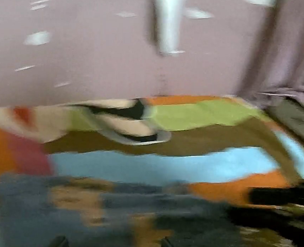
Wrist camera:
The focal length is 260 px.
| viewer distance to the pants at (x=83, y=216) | 201 millimetres. |
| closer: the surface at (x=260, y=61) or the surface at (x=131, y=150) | The surface at (x=131, y=150). |
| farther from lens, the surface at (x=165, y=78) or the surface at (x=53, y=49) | The surface at (x=165, y=78). |
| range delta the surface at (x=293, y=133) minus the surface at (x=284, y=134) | 124 millimetres. |
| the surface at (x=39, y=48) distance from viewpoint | 385 millimetres. |
